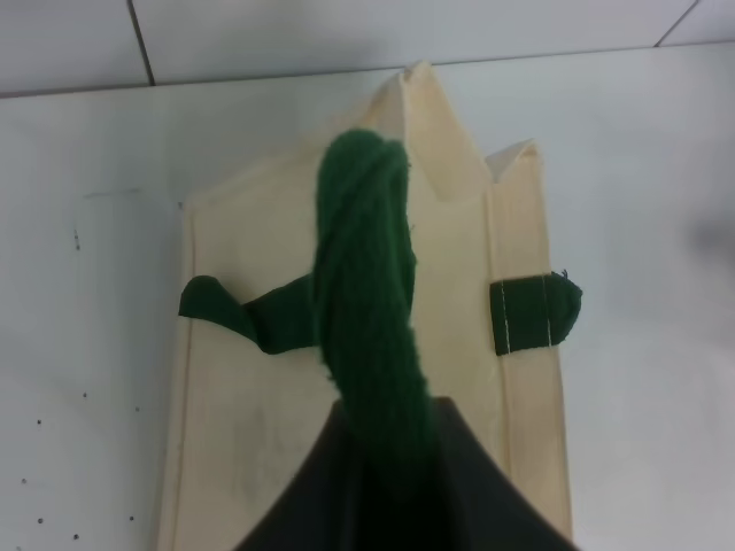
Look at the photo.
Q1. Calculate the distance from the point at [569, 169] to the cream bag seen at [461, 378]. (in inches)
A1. About 7.4 inches.

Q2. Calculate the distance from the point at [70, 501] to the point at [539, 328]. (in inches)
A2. About 12.8 inches.

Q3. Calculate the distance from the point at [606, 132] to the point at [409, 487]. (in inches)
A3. About 19.8 inches.

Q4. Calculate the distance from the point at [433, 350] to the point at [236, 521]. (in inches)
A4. About 6.5 inches.

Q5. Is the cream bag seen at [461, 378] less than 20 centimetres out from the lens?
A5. No.

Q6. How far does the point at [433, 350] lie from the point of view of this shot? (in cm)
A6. About 46.6 centimetres.

